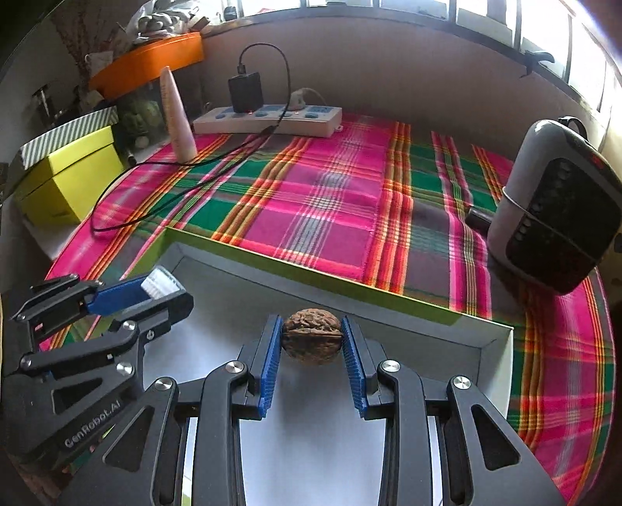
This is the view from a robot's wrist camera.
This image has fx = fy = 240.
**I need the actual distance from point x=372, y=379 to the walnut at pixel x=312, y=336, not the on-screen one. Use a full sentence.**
The distance of point x=372, y=379 from the walnut at pixel x=312, y=336 is about 1.6 inches.

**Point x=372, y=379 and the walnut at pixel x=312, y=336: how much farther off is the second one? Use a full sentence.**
The depth of the walnut at pixel x=312, y=336 minus the depth of point x=372, y=379 comes out to 1.4 inches.

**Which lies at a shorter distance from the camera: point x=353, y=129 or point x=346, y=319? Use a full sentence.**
Measured from the camera, the closer of point x=353, y=129 and point x=346, y=319 is point x=346, y=319.

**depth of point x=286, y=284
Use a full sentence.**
From the lens, point x=286, y=284 is about 5.8 inches away.

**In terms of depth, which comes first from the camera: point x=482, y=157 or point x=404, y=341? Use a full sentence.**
Of point x=482, y=157 and point x=404, y=341, the shallower in depth is point x=404, y=341.

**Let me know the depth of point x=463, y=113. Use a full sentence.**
The estimated depth of point x=463, y=113 from the camera is 12.3 inches.

